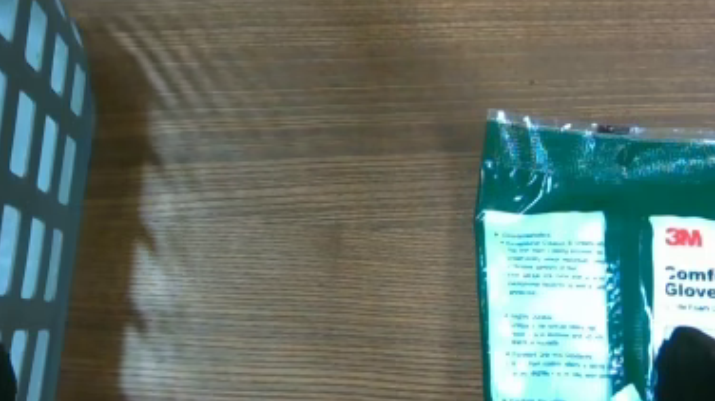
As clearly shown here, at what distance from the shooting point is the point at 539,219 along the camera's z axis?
27.7 cm

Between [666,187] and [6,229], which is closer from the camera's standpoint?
[6,229]

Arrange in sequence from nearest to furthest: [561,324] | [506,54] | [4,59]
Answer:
[4,59] < [561,324] < [506,54]

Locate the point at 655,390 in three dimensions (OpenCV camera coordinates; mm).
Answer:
(43, 27, 93)

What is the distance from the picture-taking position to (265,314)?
0.28 m

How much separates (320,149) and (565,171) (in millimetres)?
114

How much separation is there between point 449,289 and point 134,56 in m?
0.19

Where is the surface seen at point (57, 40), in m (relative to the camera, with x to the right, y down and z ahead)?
(-0.112, -0.060, 0.223)

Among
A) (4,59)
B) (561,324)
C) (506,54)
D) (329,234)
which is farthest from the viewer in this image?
(506,54)

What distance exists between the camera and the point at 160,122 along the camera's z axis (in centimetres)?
29.5

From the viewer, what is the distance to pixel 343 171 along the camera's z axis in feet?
0.96

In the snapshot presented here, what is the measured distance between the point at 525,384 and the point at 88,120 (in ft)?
0.72

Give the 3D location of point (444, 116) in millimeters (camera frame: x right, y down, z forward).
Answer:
(42, -41, 299)

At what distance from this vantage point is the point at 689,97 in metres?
0.30

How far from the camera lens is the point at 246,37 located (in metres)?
0.30

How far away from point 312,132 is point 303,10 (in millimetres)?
66

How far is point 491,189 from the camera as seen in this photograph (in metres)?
0.28

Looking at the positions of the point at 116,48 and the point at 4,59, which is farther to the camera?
the point at 116,48

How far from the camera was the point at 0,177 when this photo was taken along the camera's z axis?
7.10 inches

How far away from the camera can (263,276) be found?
0.28 metres

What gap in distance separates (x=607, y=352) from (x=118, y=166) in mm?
232

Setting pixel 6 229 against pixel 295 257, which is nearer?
pixel 6 229

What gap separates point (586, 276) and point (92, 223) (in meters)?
0.22
